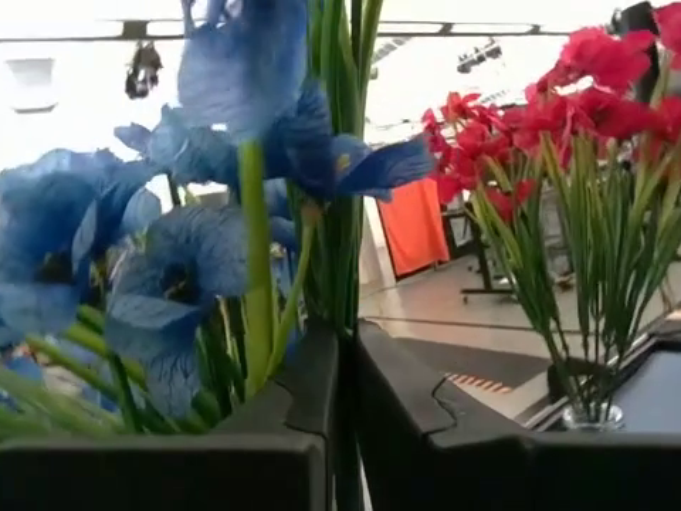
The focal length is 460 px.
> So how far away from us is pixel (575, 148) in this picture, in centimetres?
25.9 cm
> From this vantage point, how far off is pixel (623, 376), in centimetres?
59.6 cm
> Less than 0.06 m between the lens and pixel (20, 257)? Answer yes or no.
no
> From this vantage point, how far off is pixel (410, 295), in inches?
209.7 in
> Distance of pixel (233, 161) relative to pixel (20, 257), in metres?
0.064 m
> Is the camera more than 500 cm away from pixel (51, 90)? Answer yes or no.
no
